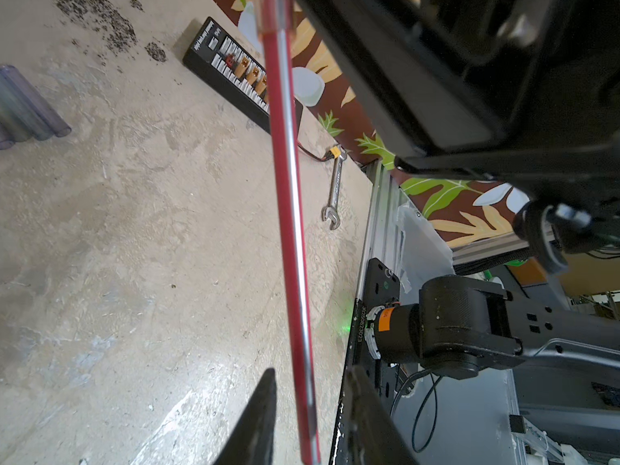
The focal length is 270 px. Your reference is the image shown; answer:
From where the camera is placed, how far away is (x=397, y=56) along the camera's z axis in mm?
69

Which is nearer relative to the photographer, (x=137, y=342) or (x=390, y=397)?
(x=137, y=342)

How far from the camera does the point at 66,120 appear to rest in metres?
0.200

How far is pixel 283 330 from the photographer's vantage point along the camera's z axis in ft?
0.896

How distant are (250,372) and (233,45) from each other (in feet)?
1.080

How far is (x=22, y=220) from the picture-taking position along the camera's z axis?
0.170m

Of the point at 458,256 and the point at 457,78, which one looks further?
the point at 458,256

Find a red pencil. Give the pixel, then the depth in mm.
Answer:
[288,242], 64 mm

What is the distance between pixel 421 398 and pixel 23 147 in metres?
0.493

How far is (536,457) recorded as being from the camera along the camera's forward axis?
0.613 m

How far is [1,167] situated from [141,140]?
0.086m

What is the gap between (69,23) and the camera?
0.723ft

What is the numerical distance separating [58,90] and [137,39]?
93mm

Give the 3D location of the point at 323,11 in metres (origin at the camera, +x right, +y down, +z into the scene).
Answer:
(0.004, -0.056, 0.074)

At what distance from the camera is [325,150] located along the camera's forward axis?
415 millimetres

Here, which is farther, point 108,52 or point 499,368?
point 499,368

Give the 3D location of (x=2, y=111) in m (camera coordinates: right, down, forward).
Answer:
(-0.194, -0.071, 0.174)

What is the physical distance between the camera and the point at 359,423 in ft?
0.248
